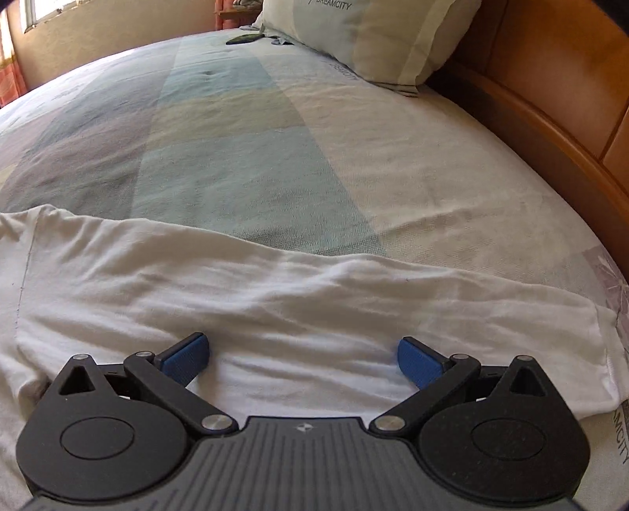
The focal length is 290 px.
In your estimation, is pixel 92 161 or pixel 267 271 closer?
pixel 267 271

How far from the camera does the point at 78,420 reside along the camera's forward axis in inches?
1.72

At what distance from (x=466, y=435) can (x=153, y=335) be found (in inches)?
6.63

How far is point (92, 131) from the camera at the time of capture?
35.7cm

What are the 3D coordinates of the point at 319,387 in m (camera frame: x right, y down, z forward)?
(0.008, 0.062, 0.146)

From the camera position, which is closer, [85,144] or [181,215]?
[181,215]

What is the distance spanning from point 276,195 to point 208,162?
0.325 feet

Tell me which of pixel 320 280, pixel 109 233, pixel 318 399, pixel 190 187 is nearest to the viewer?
pixel 318 399

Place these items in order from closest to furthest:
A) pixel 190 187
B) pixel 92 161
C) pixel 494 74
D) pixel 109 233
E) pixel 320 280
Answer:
pixel 320 280, pixel 109 233, pixel 190 187, pixel 92 161, pixel 494 74

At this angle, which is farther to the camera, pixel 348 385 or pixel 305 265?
pixel 305 265

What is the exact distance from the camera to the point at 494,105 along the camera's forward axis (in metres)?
0.38

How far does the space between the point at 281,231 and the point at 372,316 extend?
95 millimetres

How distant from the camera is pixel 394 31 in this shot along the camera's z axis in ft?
1.13

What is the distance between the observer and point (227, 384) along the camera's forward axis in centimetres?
14.5

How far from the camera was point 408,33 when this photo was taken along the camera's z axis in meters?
0.33

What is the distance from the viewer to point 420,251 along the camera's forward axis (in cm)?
18.6

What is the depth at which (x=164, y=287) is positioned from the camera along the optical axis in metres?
0.18

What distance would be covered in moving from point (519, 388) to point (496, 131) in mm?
499

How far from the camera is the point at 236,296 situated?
0.596 feet

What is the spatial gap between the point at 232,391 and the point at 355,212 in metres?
0.15

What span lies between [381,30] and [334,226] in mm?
419

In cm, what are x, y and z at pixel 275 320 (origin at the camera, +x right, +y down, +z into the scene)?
(-1.6, 2.9, 16.9)

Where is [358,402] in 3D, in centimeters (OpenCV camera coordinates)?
(2.9, 7.0, 14.2)
